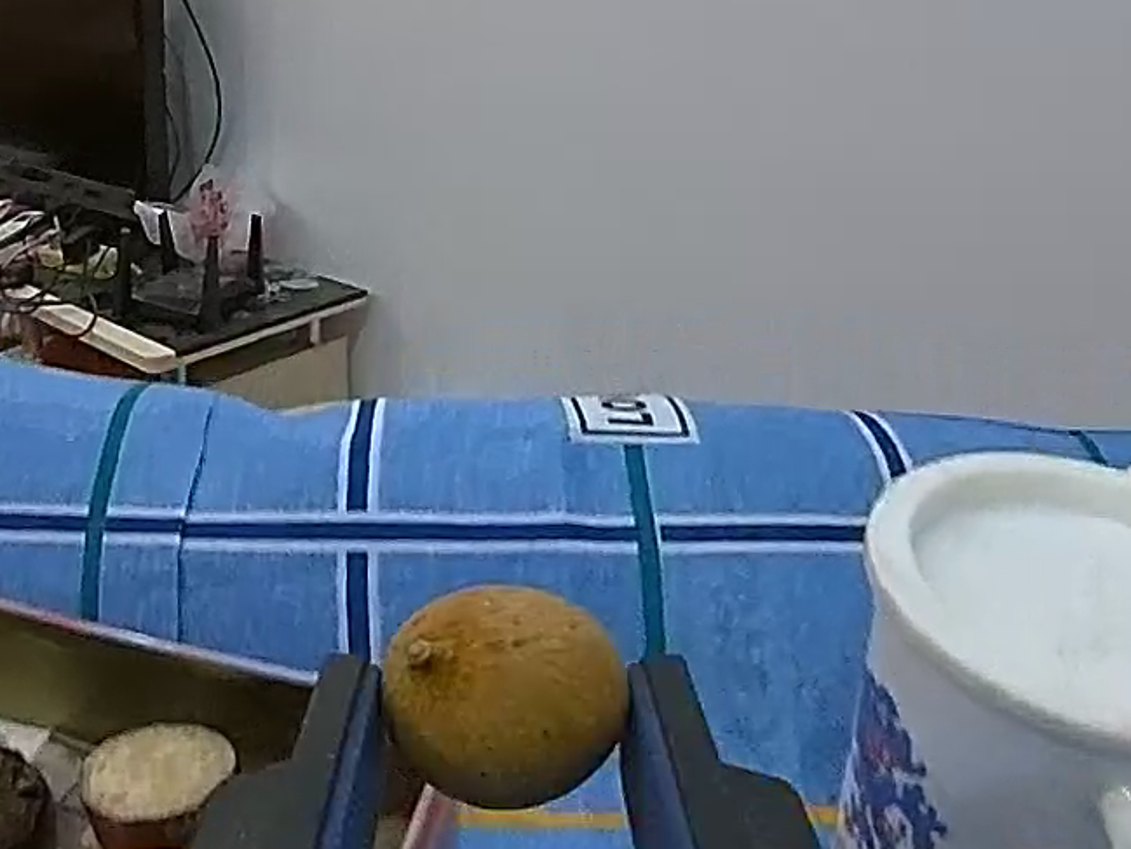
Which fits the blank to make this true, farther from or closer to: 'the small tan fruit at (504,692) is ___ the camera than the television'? Closer to.
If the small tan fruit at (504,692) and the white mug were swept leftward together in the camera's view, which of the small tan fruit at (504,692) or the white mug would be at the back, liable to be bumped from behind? The white mug.
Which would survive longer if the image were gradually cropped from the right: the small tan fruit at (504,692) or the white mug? The small tan fruit.
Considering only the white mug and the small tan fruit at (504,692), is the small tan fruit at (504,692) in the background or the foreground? The foreground.
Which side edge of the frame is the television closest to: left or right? Left.
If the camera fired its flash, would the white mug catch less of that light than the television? No.
